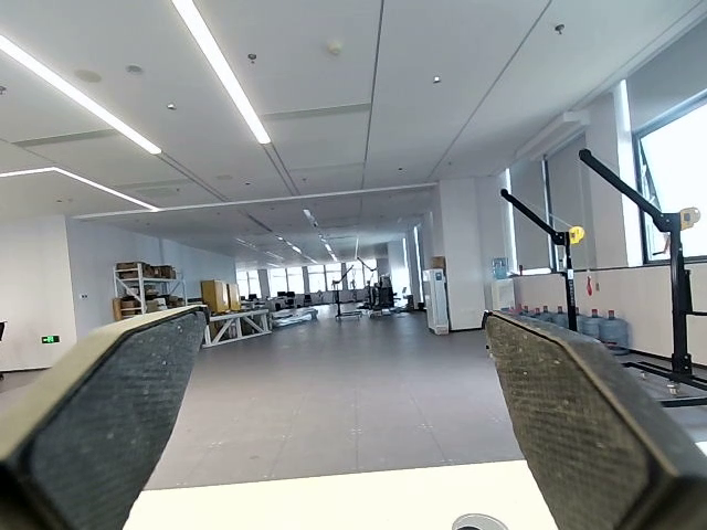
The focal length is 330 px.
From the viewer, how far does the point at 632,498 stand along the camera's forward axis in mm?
45

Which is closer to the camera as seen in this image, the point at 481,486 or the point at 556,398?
the point at 556,398

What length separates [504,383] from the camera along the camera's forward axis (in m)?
0.086

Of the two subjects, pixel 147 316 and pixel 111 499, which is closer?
pixel 111 499

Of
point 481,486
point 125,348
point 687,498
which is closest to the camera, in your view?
point 687,498

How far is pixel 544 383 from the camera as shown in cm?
6.8

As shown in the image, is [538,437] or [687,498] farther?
[538,437]

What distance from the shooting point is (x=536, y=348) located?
7.0 centimetres

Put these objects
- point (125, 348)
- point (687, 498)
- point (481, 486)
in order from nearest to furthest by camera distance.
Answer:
point (687, 498) → point (125, 348) → point (481, 486)

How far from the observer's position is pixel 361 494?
0.427 metres

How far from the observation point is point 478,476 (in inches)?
17.40

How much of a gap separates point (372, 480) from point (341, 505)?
0.060 meters

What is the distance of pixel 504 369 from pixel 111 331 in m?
0.088

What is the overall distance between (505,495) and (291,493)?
26.7 centimetres

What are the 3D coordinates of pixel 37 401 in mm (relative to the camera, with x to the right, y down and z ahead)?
(-47, 17, 49)

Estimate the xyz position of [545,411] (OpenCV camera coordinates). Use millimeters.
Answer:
(39, 25, 68)

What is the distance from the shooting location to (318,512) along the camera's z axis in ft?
1.304

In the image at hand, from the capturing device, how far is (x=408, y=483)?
44.1 centimetres

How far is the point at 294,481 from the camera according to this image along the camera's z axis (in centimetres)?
46.5

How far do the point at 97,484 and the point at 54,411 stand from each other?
16 millimetres

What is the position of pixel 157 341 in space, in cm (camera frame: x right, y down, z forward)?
(-4.2, 1.1, 7.3)

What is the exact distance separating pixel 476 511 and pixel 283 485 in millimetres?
248
